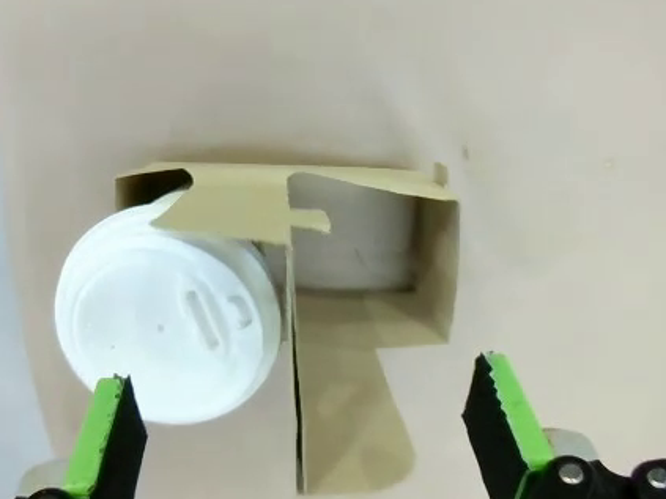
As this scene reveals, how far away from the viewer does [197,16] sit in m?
0.34

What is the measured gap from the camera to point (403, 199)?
37.6 cm

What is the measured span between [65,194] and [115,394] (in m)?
0.28

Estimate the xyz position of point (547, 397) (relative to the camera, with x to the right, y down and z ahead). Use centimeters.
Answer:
(17.1, 11.6, 42.3)

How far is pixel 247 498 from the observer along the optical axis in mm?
421

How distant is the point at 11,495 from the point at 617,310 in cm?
165.5

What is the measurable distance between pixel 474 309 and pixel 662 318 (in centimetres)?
17.3

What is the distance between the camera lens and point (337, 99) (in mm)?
358

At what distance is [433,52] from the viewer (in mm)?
357

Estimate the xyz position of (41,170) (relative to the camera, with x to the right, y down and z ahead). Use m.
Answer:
(-0.196, -0.053, 0.350)

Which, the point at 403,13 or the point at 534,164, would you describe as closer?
the point at 403,13

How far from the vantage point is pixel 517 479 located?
0.11m

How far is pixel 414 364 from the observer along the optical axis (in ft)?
1.33

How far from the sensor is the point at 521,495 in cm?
10.5

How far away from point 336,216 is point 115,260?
19.1 cm

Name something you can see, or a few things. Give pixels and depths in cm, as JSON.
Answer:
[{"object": "carrier", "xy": [438, 263], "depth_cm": 34.8}]

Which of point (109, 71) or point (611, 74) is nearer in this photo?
point (109, 71)
